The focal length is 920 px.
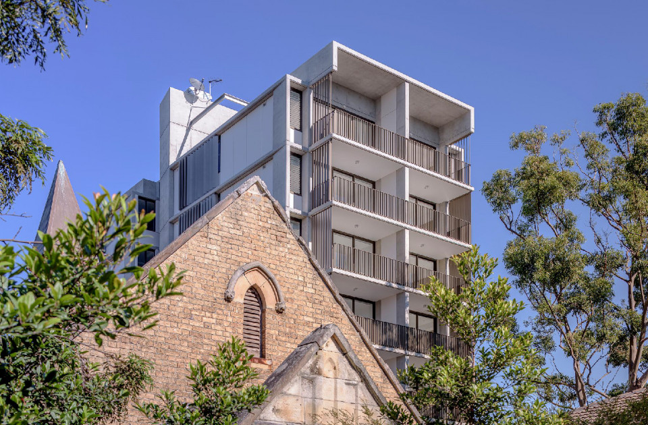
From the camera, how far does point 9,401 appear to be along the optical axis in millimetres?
9375

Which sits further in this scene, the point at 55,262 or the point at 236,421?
the point at 236,421

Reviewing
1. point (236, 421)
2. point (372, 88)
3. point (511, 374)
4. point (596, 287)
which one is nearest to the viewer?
point (236, 421)

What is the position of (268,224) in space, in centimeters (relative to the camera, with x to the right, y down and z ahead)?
(-113, 26, 1891)

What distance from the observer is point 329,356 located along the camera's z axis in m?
14.5

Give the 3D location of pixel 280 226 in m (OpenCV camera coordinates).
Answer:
(-0.90, 0.29, 19.09)

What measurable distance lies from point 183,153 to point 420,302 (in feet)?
47.3

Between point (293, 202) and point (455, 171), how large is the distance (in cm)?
1025

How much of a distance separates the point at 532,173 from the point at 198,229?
74.2 ft

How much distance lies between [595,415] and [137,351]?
41.8 feet

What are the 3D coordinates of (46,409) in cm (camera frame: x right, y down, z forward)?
(-316, 225, 1045)

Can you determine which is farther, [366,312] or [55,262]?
[366,312]

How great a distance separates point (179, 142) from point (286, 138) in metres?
10.5

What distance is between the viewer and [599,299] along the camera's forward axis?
116 feet

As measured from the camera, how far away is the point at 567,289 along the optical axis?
35812 millimetres

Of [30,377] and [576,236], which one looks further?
[576,236]

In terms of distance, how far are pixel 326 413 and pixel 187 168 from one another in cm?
3150

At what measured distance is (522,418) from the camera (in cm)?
1578

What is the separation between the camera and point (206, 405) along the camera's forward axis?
40.7 feet

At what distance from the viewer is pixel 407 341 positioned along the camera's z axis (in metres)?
38.5

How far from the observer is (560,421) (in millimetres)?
15680

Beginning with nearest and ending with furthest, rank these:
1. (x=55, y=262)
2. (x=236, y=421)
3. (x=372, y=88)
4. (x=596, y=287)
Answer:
(x=55, y=262) < (x=236, y=421) < (x=596, y=287) < (x=372, y=88)

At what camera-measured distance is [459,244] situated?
4275 centimetres
